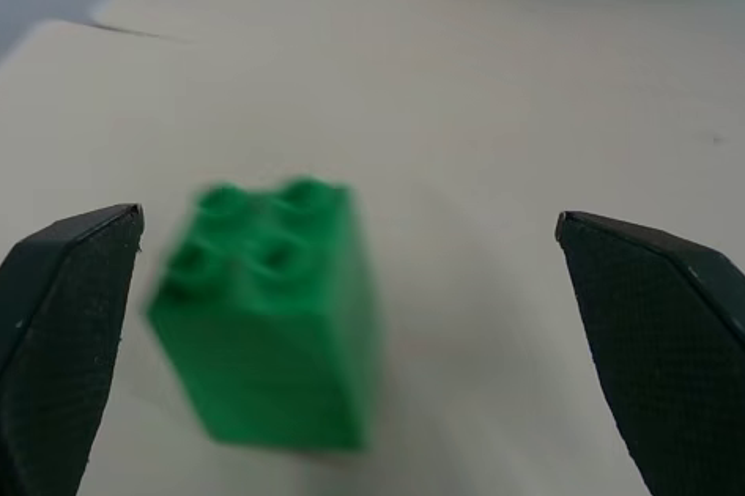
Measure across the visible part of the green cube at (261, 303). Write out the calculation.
Actual size ≈ 5.3 cm
Endpoints: (261, 189), (261, 446)
Apparent size = 446 - 189 = 257 px
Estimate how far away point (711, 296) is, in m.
0.068
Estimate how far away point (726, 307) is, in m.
0.066
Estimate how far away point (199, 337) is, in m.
0.110
